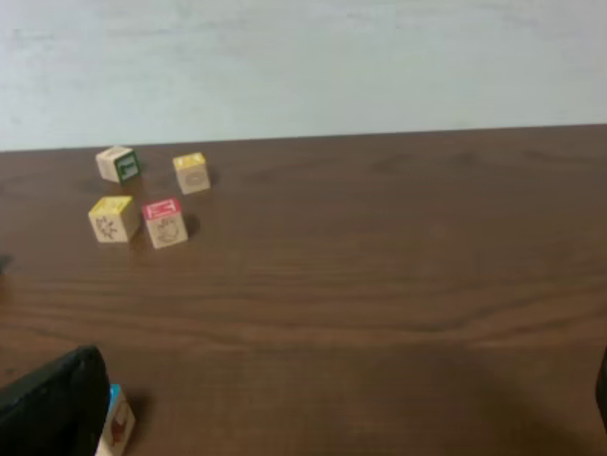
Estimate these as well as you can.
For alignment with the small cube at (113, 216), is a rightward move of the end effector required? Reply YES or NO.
NO
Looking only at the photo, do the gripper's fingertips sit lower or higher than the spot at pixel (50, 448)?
higher
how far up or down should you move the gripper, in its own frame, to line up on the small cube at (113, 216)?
11.9 centimeters down
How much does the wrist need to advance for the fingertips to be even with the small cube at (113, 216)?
31.7 centimeters
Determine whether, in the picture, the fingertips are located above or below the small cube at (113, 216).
below
